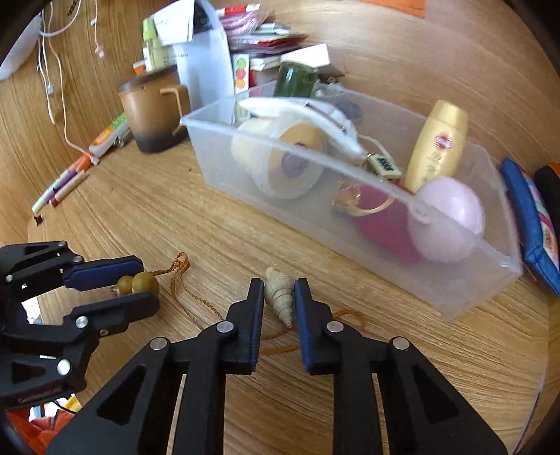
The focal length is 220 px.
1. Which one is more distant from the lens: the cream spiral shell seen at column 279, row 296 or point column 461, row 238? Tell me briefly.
The cream spiral shell seen at column 279, row 296 is farther.
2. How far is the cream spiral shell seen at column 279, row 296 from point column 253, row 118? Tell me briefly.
That's roughly 5.9 inches.
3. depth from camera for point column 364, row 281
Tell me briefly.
Looks like 5.6 inches.
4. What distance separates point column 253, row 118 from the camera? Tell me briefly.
Looks like 6.8 inches.
